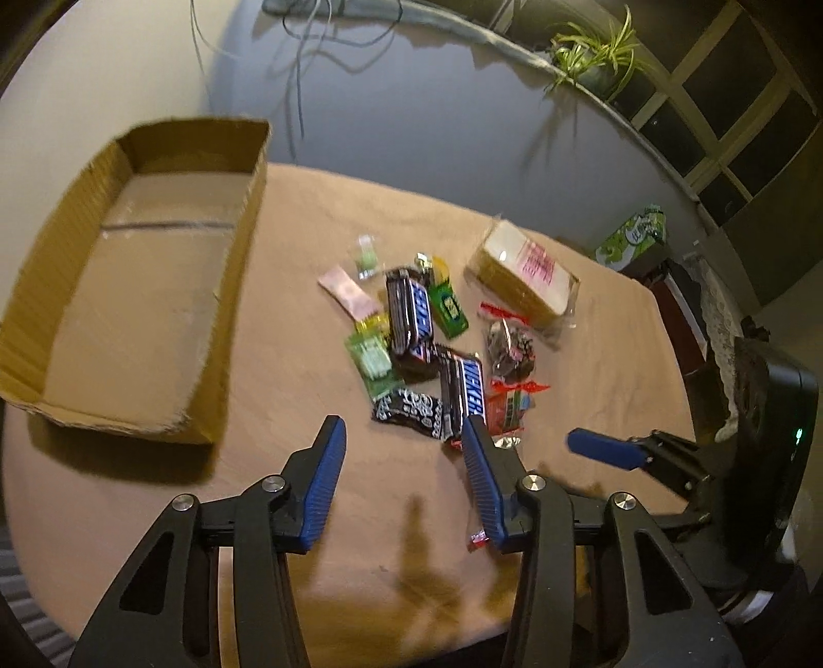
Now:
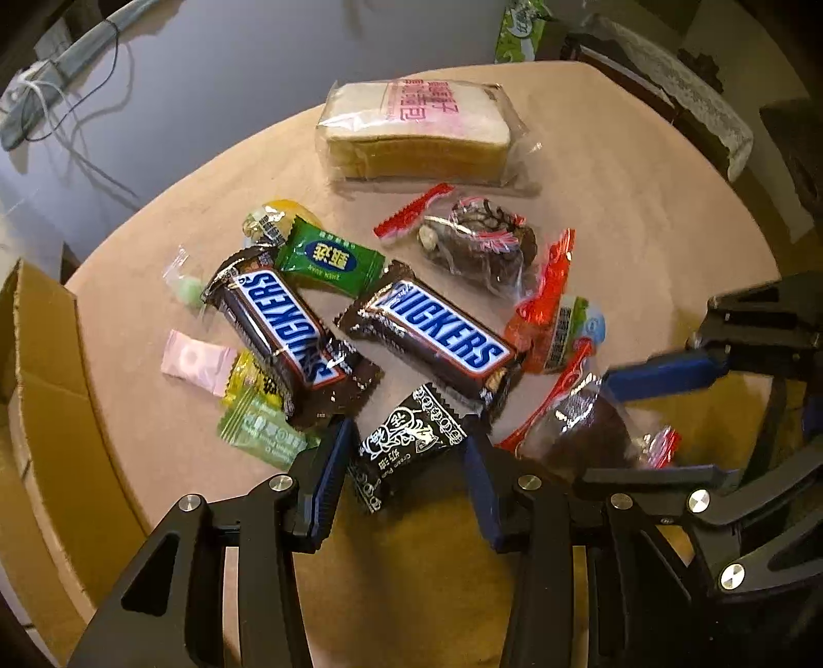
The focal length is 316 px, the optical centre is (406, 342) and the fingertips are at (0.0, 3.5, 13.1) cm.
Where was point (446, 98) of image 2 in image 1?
[549, 271]
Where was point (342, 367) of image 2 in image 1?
[426, 357]
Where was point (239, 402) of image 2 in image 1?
[366, 331]
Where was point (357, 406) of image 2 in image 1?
[418, 378]
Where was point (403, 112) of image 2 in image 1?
[526, 266]
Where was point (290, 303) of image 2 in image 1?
[426, 312]
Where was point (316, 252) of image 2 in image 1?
[446, 300]
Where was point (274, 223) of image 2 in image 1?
[433, 270]
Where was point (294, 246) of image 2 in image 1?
[439, 290]
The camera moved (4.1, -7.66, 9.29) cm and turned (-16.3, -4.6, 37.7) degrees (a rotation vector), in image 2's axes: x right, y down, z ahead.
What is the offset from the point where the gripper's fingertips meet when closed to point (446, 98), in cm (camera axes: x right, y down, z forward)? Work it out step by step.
Match in image 1: (549, 271)
Lens distortion: too large to triangulate
Depth: about 14.8 cm
Right of the camera: about 2.5 cm
Down from the camera: about -14.7 cm
From the fingertips = (right, down, depth) - fingertips = (2.5, -14.7, 14.8) - (0.0, 3.5, 13.1) = (2.5, -18.2, 1.7) cm
Between the fingers? no
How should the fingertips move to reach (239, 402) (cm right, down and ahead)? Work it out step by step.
Match in image 1: (366, 331)
Lens distortion: large, but it has little effect on this depth
Without the rotation = (366, 331) rotated by (16.3, 4.6, -37.7) degrees = (361, 265)
Parallax in y = 265 - 402 = -137 px
Pixels from centre = 265 - 342 = -77 px
Depth = (focal length * move down - pixels from centre * move ahead) / parallax = (316 * (-7.66) - (-77) * 9.29) / (-137) = (-2420.56 - (-715.33)) / (-137) = -1705.23 / (-137) = 12.4 cm
Right of the camera: about -7.3 cm
Down from the camera: about 2.7 cm
From the fingertips = (right, down, depth) - fingertips = (-7.3, 2.7, 12.4) - (0.0, 3.5, 13.1) = (-7.3, -0.8, -0.7) cm
Between the fingers? no
